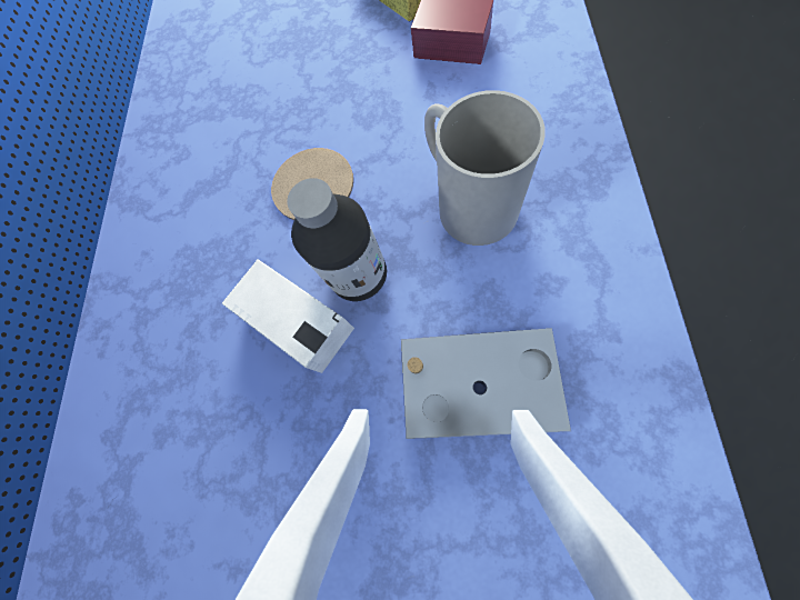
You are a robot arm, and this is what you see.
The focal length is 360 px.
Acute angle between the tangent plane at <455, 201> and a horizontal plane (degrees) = 90 deg
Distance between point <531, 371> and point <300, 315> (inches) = 7.8 inches
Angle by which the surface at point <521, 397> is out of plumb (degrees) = 90 deg
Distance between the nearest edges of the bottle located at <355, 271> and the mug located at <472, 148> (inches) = 2.7 inches
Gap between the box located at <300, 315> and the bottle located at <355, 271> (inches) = 0.7 inches
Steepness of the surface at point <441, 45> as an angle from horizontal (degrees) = 90 deg
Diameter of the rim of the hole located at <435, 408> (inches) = 0.8 inches
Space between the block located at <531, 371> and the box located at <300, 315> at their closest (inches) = 1.9 inches
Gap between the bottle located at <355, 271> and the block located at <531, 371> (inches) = 2.2 inches
